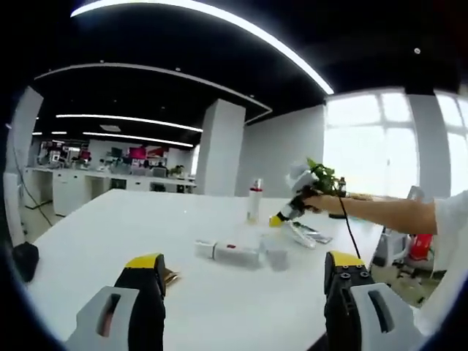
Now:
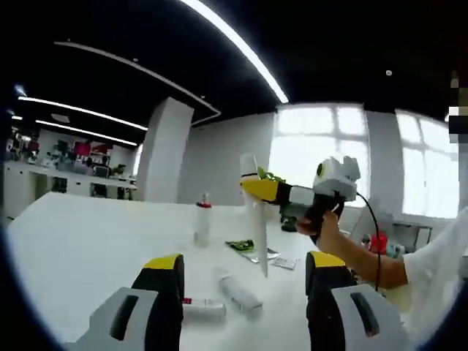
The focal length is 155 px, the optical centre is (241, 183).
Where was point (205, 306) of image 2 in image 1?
[244, 251]
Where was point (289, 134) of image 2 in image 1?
[339, 126]
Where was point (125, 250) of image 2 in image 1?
[189, 222]
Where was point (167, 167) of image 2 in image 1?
[225, 165]
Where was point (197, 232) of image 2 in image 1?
[249, 212]
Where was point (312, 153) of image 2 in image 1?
[362, 143]
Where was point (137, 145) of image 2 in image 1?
[193, 146]
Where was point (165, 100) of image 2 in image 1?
[215, 102]
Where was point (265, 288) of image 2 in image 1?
[296, 252]
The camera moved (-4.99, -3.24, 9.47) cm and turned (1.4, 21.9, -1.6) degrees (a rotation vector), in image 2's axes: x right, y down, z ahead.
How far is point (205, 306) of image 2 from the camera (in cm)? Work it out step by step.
In image 1: (244, 251)
Lens distortion: too large to triangulate
Depth ≈ 14.6 cm
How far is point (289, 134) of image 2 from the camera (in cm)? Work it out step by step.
In image 1: (339, 126)
Lens distortion: too large to triangulate
Depth ≈ 249.9 cm
